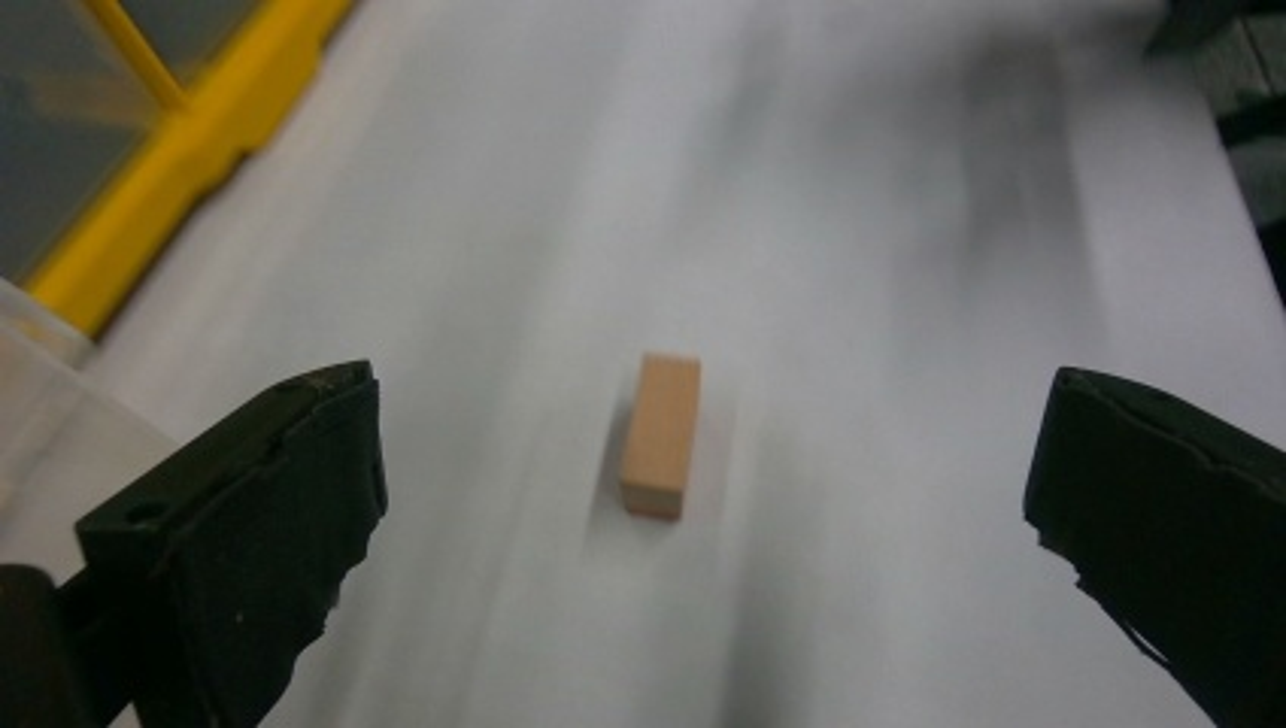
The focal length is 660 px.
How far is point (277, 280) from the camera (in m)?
0.21
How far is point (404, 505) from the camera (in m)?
0.17
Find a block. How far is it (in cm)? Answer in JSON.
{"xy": [662, 438], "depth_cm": 15.6}
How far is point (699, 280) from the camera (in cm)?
21.2
